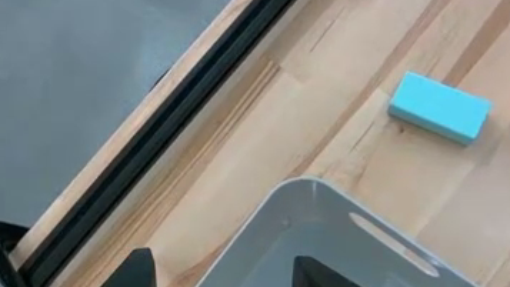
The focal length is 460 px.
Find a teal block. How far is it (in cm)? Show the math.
Position in the image: (429, 103)
Edge pixels: (396, 90), (481, 124)
Span in pixels = √((481 − 396)² + (124 − 90)²) = 92 px
True span ≈ 6.0 cm
Depth = focal length × true span ÷ span in pixels = 460 × 6.0 ÷ 92 = 30.0 cm
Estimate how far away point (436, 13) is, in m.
0.35
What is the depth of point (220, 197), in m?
0.35
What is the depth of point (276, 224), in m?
0.32
